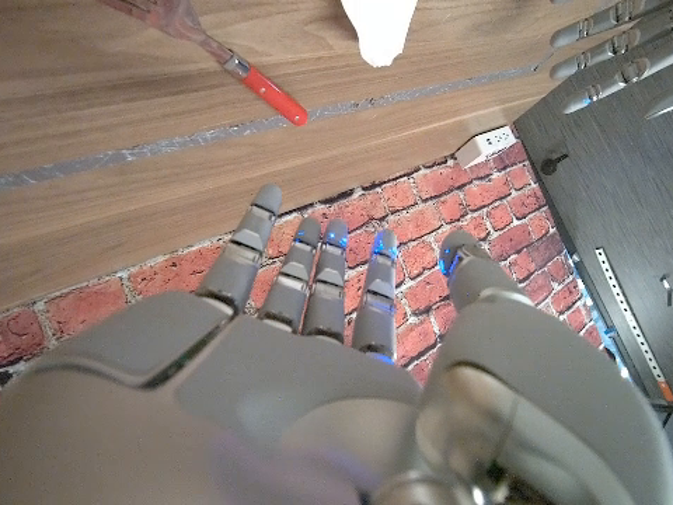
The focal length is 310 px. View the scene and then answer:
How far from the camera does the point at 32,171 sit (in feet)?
0.787

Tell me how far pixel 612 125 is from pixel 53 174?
6.527 feet

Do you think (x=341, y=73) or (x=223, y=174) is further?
(x=223, y=174)

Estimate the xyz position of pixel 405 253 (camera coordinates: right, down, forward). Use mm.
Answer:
(154, 2, 672)

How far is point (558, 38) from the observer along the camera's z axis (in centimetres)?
31.2

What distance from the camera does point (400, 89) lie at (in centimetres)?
38.1

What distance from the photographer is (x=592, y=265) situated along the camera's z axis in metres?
1.701

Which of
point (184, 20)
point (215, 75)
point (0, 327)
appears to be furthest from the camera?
point (0, 327)

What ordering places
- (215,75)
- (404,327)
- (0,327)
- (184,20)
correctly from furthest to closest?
(404,327), (0,327), (215,75), (184,20)

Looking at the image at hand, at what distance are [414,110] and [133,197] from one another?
367mm

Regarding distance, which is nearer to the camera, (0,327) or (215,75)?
(215,75)

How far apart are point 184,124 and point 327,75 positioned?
0.430 feet

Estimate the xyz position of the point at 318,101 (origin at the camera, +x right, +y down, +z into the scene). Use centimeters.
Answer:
(-1.7, -14.3, 32.7)

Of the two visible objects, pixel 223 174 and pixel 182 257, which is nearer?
pixel 223 174

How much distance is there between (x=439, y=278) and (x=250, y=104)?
0.539 meters

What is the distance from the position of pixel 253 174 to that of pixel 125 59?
204 mm

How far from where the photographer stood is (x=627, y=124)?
1380 millimetres

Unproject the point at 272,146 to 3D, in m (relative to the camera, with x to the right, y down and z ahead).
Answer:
(-0.071, -0.111, 0.363)

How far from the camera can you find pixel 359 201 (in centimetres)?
66.3

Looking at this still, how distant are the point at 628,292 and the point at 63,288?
2.282 meters

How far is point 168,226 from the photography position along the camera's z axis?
16.47 inches

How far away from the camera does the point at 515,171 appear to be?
899mm

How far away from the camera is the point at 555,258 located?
88.5 cm
